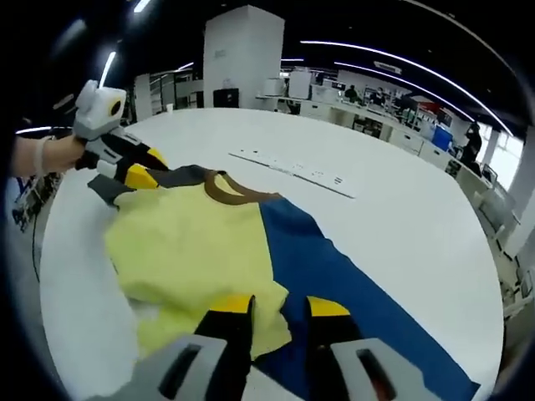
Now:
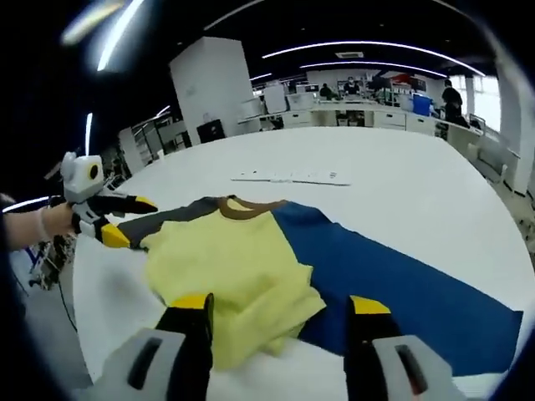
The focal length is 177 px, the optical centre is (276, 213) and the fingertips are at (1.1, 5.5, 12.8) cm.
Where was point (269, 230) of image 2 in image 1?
[251, 226]
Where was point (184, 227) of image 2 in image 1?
[161, 194]
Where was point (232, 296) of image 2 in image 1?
[184, 298]
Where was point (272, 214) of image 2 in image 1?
[259, 206]
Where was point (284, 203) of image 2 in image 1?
[277, 197]
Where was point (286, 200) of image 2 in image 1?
[279, 195]
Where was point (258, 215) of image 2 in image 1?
[244, 204]
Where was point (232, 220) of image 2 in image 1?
[214, 202]
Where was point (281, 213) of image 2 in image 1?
[269, 208]
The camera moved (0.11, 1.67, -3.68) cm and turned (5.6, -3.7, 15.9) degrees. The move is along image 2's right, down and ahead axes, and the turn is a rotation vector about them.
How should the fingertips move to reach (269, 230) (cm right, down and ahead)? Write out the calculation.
Match in image 1: (251, 226)
Lens distortion: small
With the camera's turn undone = (251, 226) rotated by (-5.6, 3.7, -15.9) degrees = (269, 248)
Shift in y = 248 - 230 = 18 px
Pixels from centre = 248 - 213 = 35 px
Depth = (focal length * move down - pixels from centre * move ahead) / shift = (177 * 1.67 - 35 * (-3.68)) / 18 = (295.59 - (-128.8)) / 18 = 424.39 / 18 = 23.6 cm
Right of the camera = (x - centre x) * depth / focal length = (269 - 276) * 23.6 / 177 = -0.9 cm
Down from the camera = (y - centre y) * depth / focal length = (230 - 213) * 23.6 / 177 = 2.3 cm
From the fingertips = (right, down, depth) - fingertips = (-0.9, 2.3, 23.6) - (1.1, 5.5, 12.8) = (-2.0, -3.2, 10.8) cm
Between the fingers? no
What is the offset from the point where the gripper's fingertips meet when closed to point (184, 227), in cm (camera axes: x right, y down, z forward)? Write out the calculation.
Match in image 1: (161, 194)
Lens distortion: large, but it has little effect on this depth
With the camera's turn undone = (161, 194) rotated by (-5.6, 3.7, -15.9) degrees = (178, 241)
Shift in y = 241 - 227 = 14 px
Pixels from centre = 241 - 213 = 28 px
Depth = (focal length * move down - pixels from centre * move ahead) / shift = (177 * 1.67 - 28 * (-3.68)) / 14 = (295.59 - (-103.04)) / 14 = 398.63 / 14 = 28.5 cm
Right of the camera: about -16.4 cm
Down from the camera: about 2.6 cm
From the fingertips = (right, down, depth) - fingertips = (-16.4, 2.6, 28.5) - (1.1, 5.5, 12.8) = (-17.5, -2.9, 15.7) cm
Between the fingers? no
